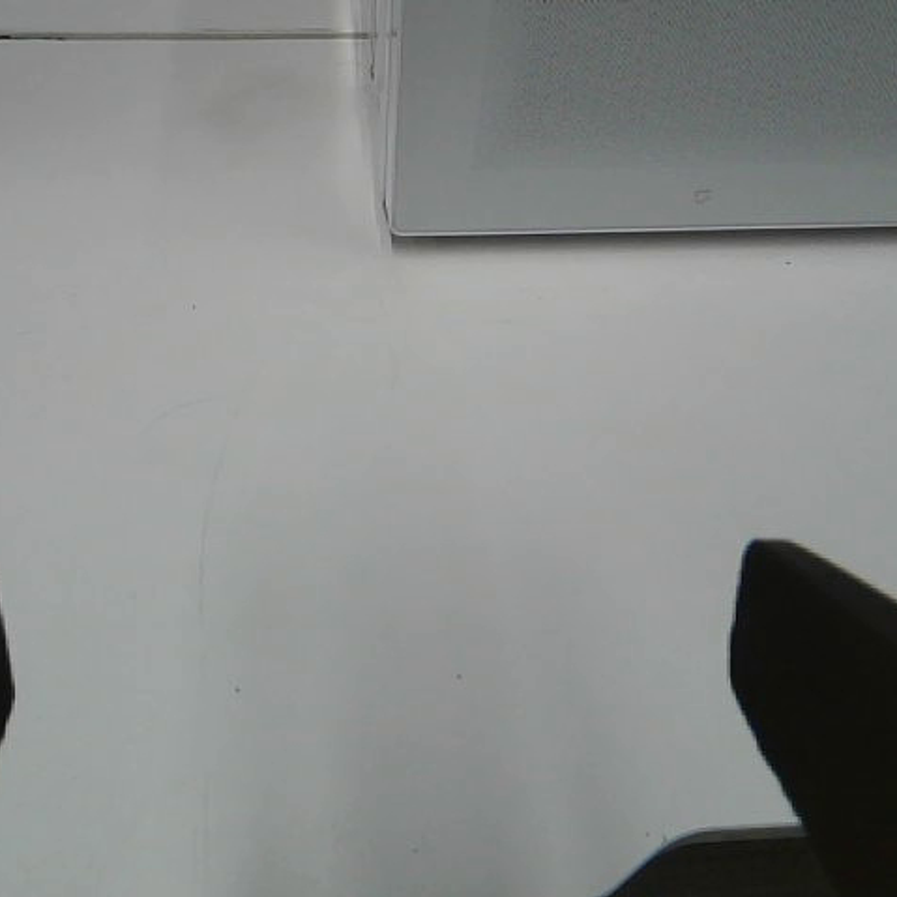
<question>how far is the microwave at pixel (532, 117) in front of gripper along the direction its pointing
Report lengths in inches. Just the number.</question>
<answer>15.9</answer>
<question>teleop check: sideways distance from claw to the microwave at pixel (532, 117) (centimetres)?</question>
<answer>right 8.9</answer>
